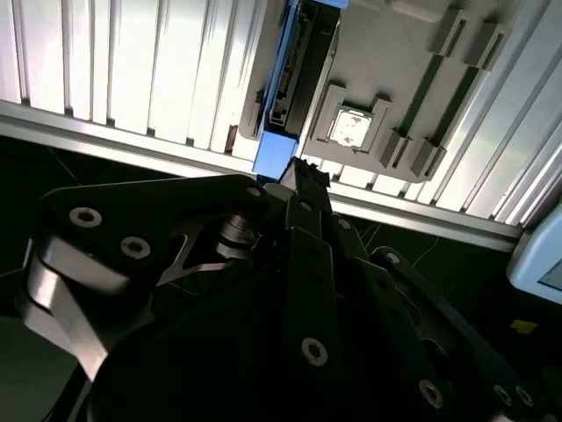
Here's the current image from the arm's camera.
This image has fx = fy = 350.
the camera and the disk @ column 294, row 79 less than 3 inches apart?
Answer: no
the camera and the spot at pixel column 529, row 134 less than 31 inches apart?
Answer: yes
the camera and the spot at pixel column 345, row 166 less than 20 inches apart?
Answer: yes
the camera and the spot at pixel column 346, row 134 less than 20 inches apart?
Answer: yes
the camera and the spot at pixel column 248, row 30 less than 7 inches apart?
Answer: no
the camera and the spot at pixel column 32, row 279 less than 1 inch apart?
Answer: no
How far is the spot at pixel column 439, row 393 from me, looking through this camera?
Answer: Close to 2.7 inches.
Tell me how far it is between the spot at pixel column 529, row 134 and the disk @ column 294, row 79.
Answer: Close to 12.2 inches.
